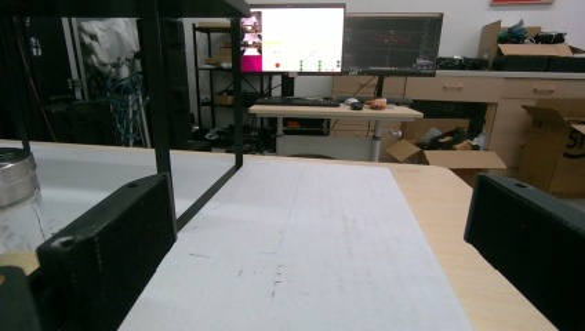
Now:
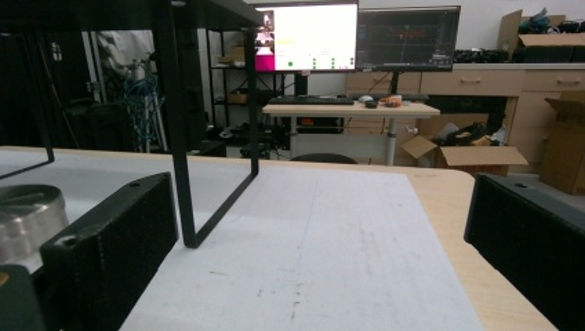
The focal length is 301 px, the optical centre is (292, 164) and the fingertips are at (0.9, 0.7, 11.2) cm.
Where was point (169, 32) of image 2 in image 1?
[152, 19]
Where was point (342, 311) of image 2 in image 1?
[323, 289]
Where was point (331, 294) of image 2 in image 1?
[312, 274]
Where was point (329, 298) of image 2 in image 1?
[309, 278]
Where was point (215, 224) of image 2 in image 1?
[197, 210]
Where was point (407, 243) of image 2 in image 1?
[388, 228]
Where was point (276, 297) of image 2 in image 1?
[257, 277]
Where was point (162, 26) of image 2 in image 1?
[145, 14]
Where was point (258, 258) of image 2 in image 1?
[240, 242]
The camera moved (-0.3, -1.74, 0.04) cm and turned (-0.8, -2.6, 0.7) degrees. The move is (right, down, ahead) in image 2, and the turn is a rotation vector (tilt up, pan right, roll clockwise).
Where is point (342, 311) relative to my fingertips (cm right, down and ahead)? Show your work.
In image 1: (323, 289)
Lens distortion: small
Corrected for the turn = (323, 289) rotated by (0.8, 2.6, -0.7) degrees = (338, 284)
Disparity in y = 284 - 311 = -27 px
Pixels from centre = 284 - 164 = 120 px
Depth = (focal length · move down - pixels from centre · move ahead) / disparity = (301 · (-1.74) - 120 · 0.04) / (-27) = (-523.74 - 4.8) / (-27) = -528.54 / (-27) = 19.6 cm
Right of the camera = (x - centre x) · depth / focal length = (342 - 292) · 19.6 / 301 = 3.3 cm
Down from the camera = (y - centre y) · depth / focal length = (311 - 164) · 19.6 / 301 = 9.6 cm
From the fingertips = (right, down, depth) - fingertips = (3.3, 9.6, 19.6) - (0.9, 0.7, 11.2) = (2.4, 8.9, 8.4) cm
Between the fingers? no
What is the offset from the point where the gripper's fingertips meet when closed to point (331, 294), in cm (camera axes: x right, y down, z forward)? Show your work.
In image 1: (312, 274)
Lens distortion: small
Corrected for the turn = (312, 274) rotated by (0.8, 2.6, -0.7) degrees = (327, 269)
Disparity in y = 269 - 294 = -25 px
Pixels from centre = 269 - 164 = 105 px
Depth = (focal length · move down - pixels from centre · move ahead) / disparity = (301 · (-1.74) - 105 · 0.04) / (-25) = (-523.74 - 4.2) / (-25) = -527.94 / (-25) = 21.1 cm
Right of the camera = (x - centre x) · depth / focal length = (331 - 292) · 21.1 / 301 = 2.7 cm
Down from the camera = (y - centre y) · depth / focal length = (294 - 164) · 21.1 / 301 = 9.1 cm
From the fingertips = (right, down, depth) - fingertips = (2.7, 9.1, 21.1) - (0.9, 0.7, 11.2) = (1.8, 8.4, 9.9) cm
Between the fingers? no
